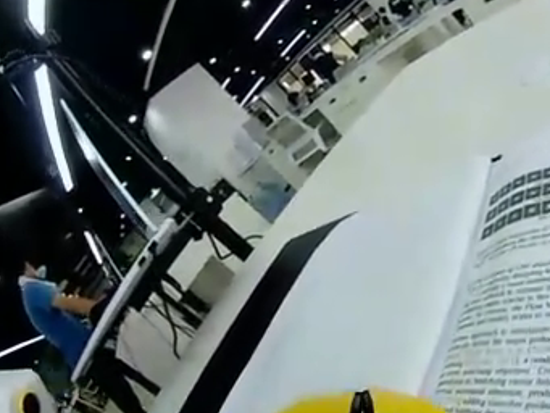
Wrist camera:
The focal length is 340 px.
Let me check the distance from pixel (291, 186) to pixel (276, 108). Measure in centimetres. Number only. 189.9
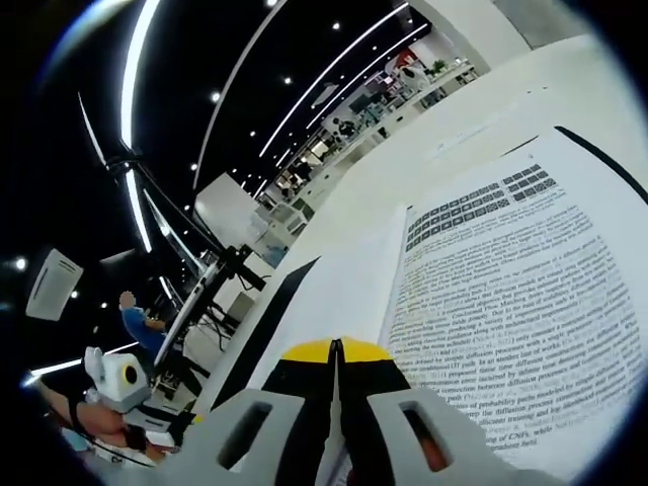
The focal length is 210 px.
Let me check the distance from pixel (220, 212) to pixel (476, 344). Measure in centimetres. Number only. 469.4
